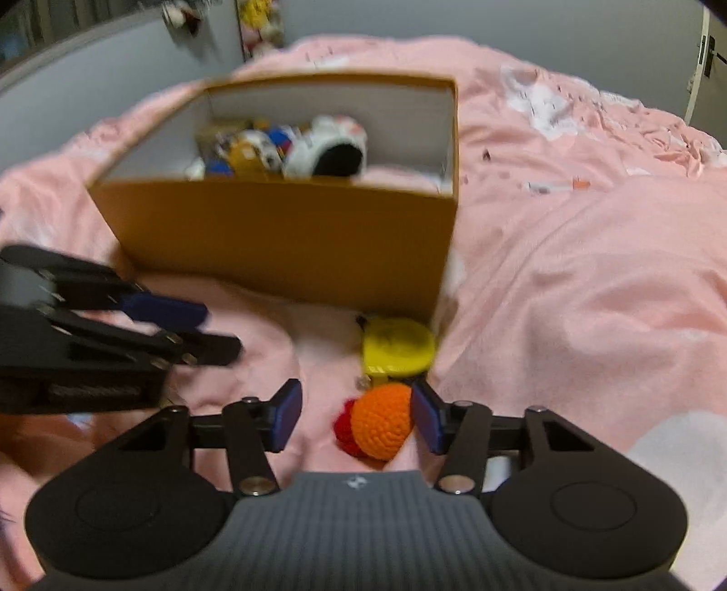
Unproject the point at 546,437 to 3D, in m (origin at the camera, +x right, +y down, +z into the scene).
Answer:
(0.046, 0.031, 0.069)

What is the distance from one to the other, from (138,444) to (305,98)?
376 millimetres

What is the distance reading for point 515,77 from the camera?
0.389 m

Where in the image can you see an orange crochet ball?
(381, 420)

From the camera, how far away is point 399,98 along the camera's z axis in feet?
0.992

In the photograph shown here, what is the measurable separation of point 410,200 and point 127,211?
21.4 cm

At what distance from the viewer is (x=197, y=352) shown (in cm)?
14.3

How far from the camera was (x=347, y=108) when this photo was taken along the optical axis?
0.329 m

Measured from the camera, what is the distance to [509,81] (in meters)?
0.387

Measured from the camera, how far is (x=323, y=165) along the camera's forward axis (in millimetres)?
274

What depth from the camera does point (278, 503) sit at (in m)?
0.051

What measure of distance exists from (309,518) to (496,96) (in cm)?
52.1

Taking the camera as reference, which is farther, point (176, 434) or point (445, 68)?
point (445, 68)

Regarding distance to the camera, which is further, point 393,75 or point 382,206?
point 393,75

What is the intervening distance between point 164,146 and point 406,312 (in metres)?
0.290

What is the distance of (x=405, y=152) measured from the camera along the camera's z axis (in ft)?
1.110

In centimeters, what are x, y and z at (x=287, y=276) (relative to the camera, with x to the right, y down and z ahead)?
(-4.6, -2.3, 22.6)

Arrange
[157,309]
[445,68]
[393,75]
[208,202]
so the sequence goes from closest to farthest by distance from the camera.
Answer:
[157,309] < [208,202] < [393,75] < [445,68]
